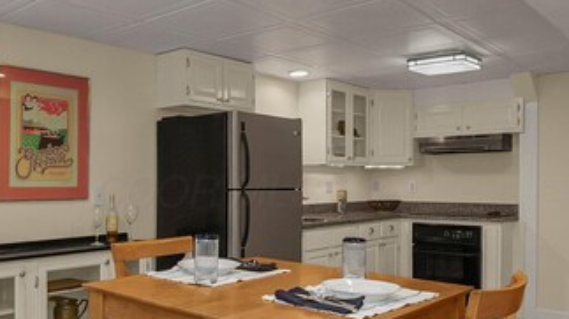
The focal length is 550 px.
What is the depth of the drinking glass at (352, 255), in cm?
186.7
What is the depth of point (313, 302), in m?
1.622
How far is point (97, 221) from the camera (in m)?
3.814
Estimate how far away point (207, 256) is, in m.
2.061
